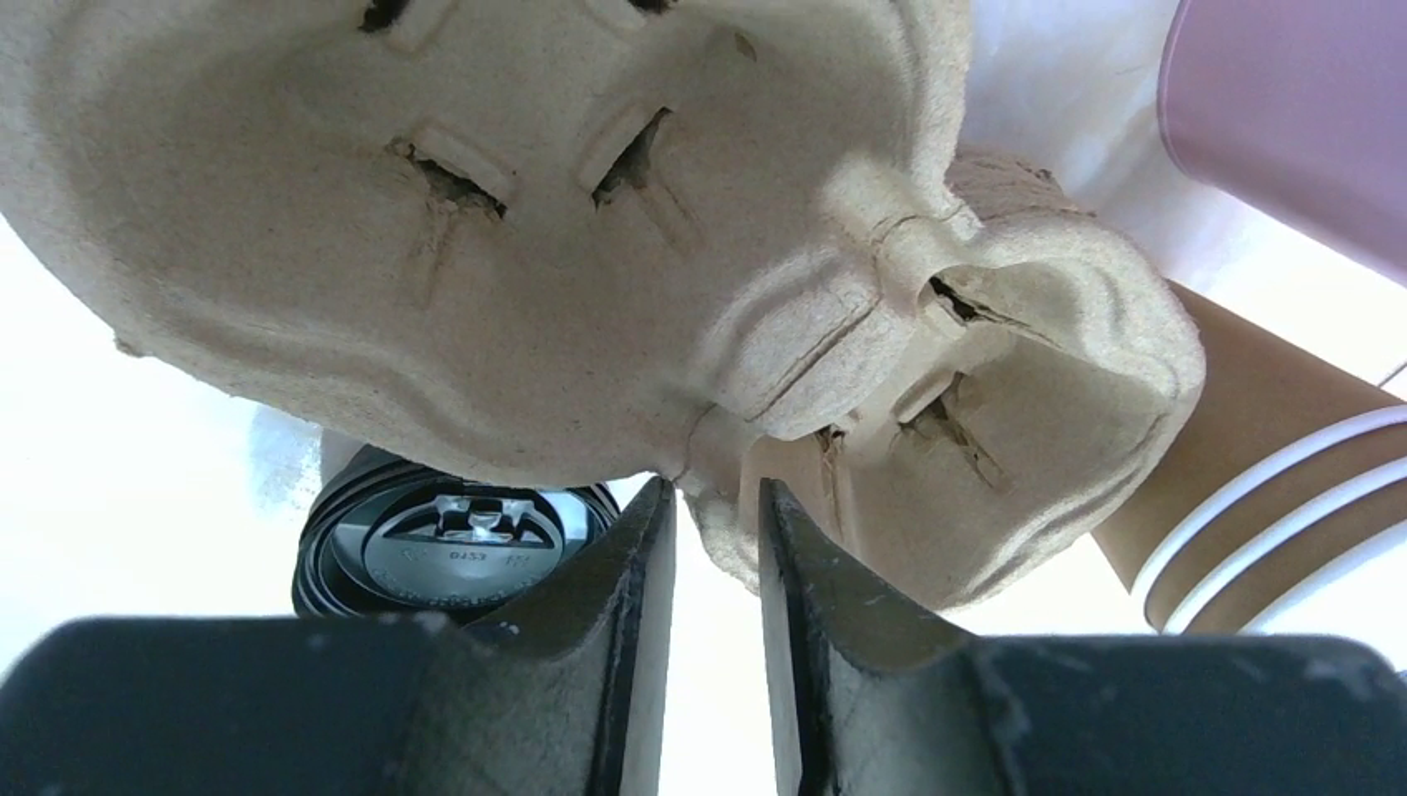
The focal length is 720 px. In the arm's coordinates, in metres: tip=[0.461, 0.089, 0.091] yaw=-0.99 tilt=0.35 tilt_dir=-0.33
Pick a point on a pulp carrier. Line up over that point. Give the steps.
Pulp carrier: at (498, 249)
Spot straight below the gripper: (715, 490)
Offset right in the image ≈ -0.036 m
Offset up in the image ≈ 0.042 m
Image right, in the arm's axes = (cos(yaw), sin(yaw)) = (cos(-0.99), sin(-0.99)) = (0.549, -0.836)
Image up, in the arm's axes = (-sin(yaw), cos(yaw)) = (0.836, 0.549)
Move = offset right * image right + offset up * image up = -0.036 * (0.549, -0.836) + 0.042 * (0.836, 0.549) = (0.015, 0.053) m
Goal = tip + move = (0.461, 0.089) + (0.015, 0.053) = (0.476, 0.142) m
Distance to move = sqrt(0.015^2 + 0.053^2) = 0.055 m
Lined up before the move (within 0.02 m)? 0.055 >= 0.02, so no
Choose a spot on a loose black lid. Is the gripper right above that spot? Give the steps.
Loose black lid: at (448, 539)
Spot straight below the gripper: (715, 490)
Offset right in the image ≈ -0.066 m
Offset up in the image ≈ -0.053 m
Image right, in the arm's axes = (cos(yaw), sin(yaw)) = (cos(-0.99), sin(-0.99)) = (0.549, -0.836)
Image up, in the arm's axes = (-sin(yaw), cos(yaw)) = (0.836, 0.549)
Move = offset right * image right + offset up * image up = -0.066 * (0.549, -0.836) + (-0.053) * (0.836, 0.549) = (-0.081, 0.026) m
Goal = tip + move = (0.461, 0.089) + (-0.081, 0.026) = (0.380, 0.115) m
Distance to move = sqrt((-0.081)^2 + 0.026^2) = 0.085 m
Lined up (within 0.02 m)? 0.085 >= 0.02, so no
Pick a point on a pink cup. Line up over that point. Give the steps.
Pink cup: at (1295, 116)
Spot straight below the gripper: (715, 490)
Offset right in the image ≈ 0.144 m
Offset up in the image ≈ 0.059 m
Image right, in the arm's axes = (cos(yaw), sin(yaw)) = (cos(-0.99), sin(-0.99)) = (0.549, -0.836)
Image up, in the arm's axes = (-sin(yaw), cos(yaw)) = (0.836, 0.549)
Move = offset right * image right + offset up * image up = 0.144 * (0.549, -0.836) + 0.059 * (0.836, 0.549) = (0.128, -0.088) m
Goal = tip + move = (0.461, 0.089) + (0.128, -0.088) = (0.589, 0.001) m
Distance to move = sqrt(0.128^2 + (-0.088)^2) = 0.155 m
Lined up before the move (within 0.02 m)? 0.155 >= 0.02, so no
